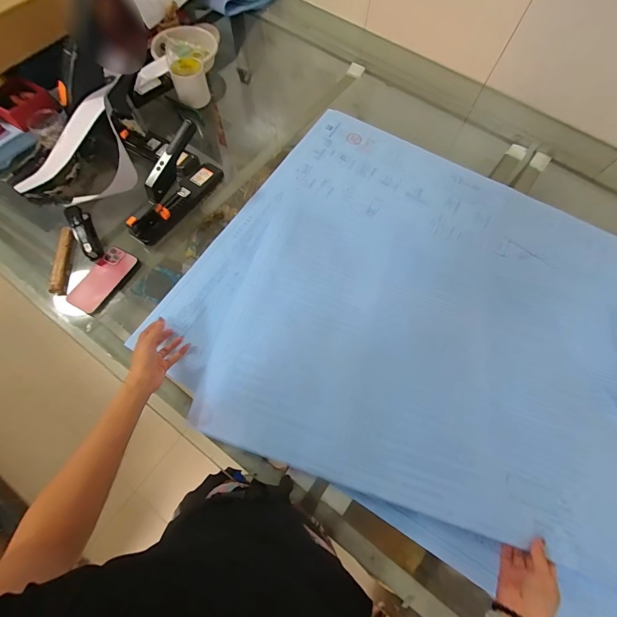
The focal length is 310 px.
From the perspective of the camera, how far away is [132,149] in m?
0.895

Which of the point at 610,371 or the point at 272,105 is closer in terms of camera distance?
the point at 610,371

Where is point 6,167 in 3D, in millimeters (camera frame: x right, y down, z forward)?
(-802, -374, 830)

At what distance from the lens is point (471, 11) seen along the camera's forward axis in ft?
3.270

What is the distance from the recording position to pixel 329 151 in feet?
2.942

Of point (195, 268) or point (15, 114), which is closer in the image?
point (195, 268)

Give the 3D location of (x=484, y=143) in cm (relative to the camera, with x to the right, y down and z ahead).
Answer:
(64.1, -60.3, 113.9)

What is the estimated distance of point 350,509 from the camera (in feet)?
2.153

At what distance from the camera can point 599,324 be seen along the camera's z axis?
28.13 inches

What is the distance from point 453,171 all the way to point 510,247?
0.267 m

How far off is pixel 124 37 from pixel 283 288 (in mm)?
918

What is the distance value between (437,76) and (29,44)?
1255 millimetres

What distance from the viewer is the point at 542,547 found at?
475 millimetres

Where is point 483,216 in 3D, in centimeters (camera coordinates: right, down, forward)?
(46.9, -24.7, 83.8)

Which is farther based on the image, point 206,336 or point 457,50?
point 457,50

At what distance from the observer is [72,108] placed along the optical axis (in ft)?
2.718

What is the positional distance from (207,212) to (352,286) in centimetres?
45.0

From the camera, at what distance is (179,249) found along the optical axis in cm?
156.8

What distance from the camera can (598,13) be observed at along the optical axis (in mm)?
821

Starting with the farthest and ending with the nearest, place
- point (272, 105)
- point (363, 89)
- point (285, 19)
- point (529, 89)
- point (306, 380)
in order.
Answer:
point (272, 105)
point (363, 89)
point (285, 19)
point (529, 89)
point (306, 380)

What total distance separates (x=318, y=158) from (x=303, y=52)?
0.949 m

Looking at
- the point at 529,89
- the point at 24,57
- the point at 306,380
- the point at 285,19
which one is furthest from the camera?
the point at 285,19

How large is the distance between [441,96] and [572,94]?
41.0cm
